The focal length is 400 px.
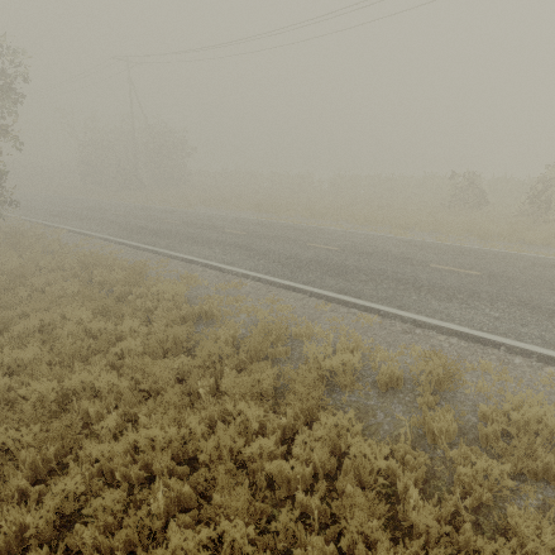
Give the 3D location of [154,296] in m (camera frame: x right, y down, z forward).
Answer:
(-3.16, 0.50, 10.71)

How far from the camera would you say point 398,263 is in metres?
12.6

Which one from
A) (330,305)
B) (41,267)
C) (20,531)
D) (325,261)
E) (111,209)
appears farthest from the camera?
(111,209)

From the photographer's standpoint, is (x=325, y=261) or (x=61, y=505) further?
(x=325, y=261)

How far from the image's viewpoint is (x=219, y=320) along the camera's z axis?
31.5 feet

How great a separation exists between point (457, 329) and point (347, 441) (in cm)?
416

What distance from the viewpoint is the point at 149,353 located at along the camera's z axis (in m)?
8.12

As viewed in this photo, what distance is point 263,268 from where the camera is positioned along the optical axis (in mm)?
13026

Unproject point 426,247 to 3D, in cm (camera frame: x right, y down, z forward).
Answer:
(551, -111, 1462)

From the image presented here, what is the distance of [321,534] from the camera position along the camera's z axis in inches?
161

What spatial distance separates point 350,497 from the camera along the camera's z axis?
4.57 meters

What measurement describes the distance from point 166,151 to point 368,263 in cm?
3336

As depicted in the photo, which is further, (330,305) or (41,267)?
(41,267)

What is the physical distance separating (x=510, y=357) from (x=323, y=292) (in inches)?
188

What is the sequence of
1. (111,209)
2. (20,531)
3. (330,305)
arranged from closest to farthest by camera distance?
(20,531), (330,305), (111,209)

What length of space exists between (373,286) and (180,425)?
674cm

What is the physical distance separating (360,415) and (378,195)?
2592cm

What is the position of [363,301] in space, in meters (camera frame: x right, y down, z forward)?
(2.17, 0.60, 9.98)

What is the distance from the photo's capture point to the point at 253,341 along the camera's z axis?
304 inches

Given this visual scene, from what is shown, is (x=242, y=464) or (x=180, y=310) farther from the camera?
(x=180, y=310)
